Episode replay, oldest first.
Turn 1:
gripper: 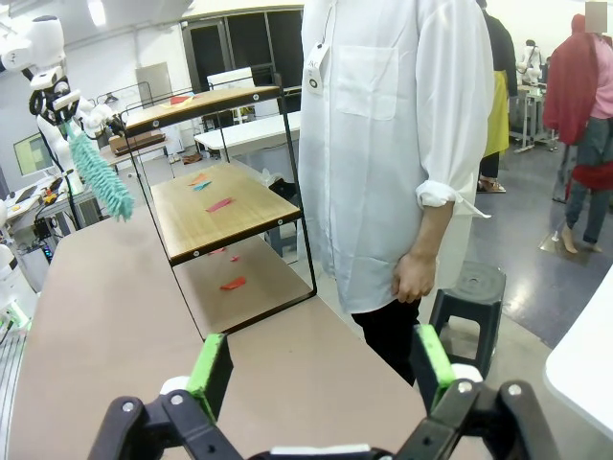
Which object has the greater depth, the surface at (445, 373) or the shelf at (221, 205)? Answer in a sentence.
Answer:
The more distant is the shelf at (221, 205).
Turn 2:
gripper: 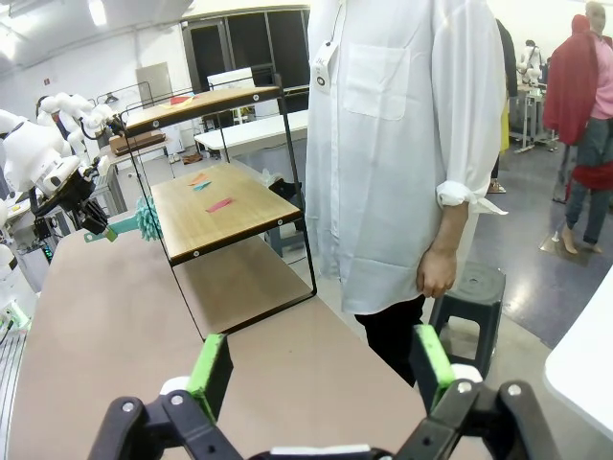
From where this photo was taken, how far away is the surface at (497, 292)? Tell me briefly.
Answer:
Approximately 44.3 inches.
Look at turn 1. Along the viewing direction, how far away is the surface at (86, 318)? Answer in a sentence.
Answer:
It's roughly 23.6 inches from the lens.
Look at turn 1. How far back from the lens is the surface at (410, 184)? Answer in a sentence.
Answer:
I'd estimate 24.5 inches.
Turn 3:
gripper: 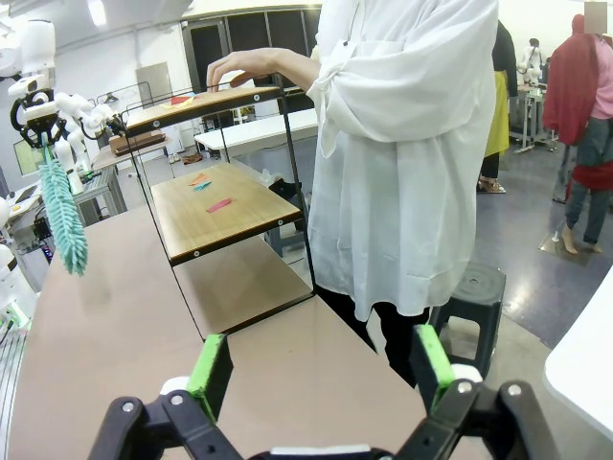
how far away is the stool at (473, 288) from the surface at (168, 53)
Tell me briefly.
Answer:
247.2 inches
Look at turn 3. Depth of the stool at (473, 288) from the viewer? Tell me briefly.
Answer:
Close to 46.7 inches.
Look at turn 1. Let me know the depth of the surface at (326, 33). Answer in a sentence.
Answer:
I'd estimate 24.2 inches.
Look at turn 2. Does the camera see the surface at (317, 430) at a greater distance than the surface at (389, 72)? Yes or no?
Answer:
No.
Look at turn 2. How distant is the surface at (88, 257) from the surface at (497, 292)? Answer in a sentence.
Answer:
It's about 53.7 inches.
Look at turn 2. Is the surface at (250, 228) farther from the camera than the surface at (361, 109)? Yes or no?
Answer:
No.
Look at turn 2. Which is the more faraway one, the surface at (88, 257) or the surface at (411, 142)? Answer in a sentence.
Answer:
The surface at (88, 257) is the farther one.
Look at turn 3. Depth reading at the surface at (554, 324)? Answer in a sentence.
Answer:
It's 51.9 inches away.
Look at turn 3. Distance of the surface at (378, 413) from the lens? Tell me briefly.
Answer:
14.6 inches.
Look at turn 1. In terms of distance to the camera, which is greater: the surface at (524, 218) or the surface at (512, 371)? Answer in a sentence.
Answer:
The more distant is the surface at (524, 218).
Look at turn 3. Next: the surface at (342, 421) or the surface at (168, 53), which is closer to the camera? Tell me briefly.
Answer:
Going with the surface at (342, 421).
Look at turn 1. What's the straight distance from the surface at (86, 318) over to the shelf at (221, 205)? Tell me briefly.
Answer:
About 15.2 inches, straight-line.
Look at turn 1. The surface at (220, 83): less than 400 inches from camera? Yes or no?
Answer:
Yes.
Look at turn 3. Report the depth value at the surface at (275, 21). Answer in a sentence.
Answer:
Its depth is about 251.6 inches.
